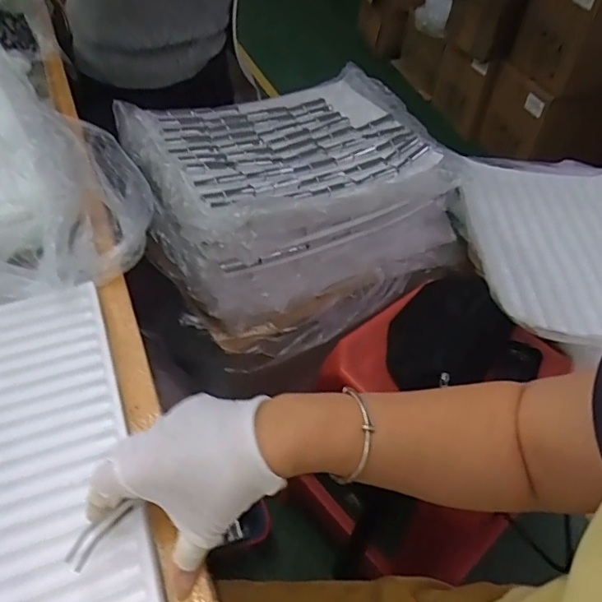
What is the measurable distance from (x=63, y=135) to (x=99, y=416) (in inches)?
14.96

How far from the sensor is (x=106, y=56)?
87.7cm

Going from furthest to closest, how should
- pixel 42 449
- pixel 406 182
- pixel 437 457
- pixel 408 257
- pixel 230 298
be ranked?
pixel 408 257 → pixel 406 182 → pixel 230 298 → pixel 42 449 → pixel 437 457

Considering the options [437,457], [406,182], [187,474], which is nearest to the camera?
[187,474]

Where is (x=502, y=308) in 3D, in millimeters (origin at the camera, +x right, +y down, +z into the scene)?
(281, 11, 712)

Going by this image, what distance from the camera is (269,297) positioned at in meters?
0.760

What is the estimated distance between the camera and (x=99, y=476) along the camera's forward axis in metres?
0.343

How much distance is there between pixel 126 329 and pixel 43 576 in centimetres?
20.7

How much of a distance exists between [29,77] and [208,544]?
79.0 centimetres

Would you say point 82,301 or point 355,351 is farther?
point 355,351

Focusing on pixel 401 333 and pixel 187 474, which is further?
pixel 401 333

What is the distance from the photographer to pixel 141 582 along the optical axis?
0.337 meters

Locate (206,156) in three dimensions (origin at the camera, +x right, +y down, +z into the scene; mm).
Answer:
(-140, -214, 756)

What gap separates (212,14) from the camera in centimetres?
88.5

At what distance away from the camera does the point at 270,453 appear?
318 mm

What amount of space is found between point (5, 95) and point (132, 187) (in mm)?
244

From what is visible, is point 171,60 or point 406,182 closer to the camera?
point 406,182

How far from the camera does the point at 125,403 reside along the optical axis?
1.411 feet

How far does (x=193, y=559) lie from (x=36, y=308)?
0.935 feet

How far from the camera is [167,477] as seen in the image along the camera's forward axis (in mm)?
316

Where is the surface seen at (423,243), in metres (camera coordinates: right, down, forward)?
(0.214, -0.101, 0.887)

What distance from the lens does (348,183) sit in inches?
30.69

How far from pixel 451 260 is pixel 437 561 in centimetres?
50.6
